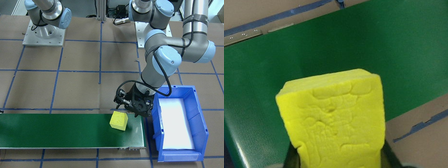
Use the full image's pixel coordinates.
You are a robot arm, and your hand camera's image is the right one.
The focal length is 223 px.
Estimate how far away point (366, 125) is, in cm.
13.4
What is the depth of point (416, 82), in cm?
27.3
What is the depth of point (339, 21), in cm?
26.5
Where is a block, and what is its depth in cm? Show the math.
Pixel: (333, 129)
Endpoints: (289, 136), (385, 118)
Span in pixels = sqrt((385 - 289)^2 + (136 - 118)^2) = 98 px
True span: about 5.9 cm
Depth = focal length * true span / span in pixels = 223 * 5.9 / 98 = 13.4 cm
